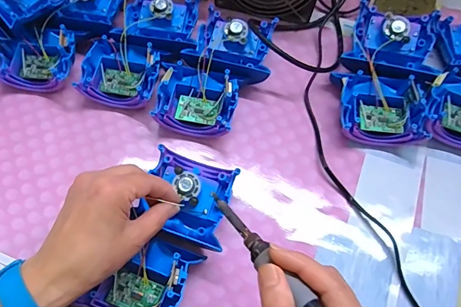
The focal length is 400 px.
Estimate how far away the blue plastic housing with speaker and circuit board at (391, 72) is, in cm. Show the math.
Opposite edges: (364, 0), (364, 143)
Actual span ≈ 15.6 cm
Apparent span = 143 - 0 = 143 px
Depth = focal length * actual span / apparent span = 400 * 15.6 / 143 = 43.6 cm
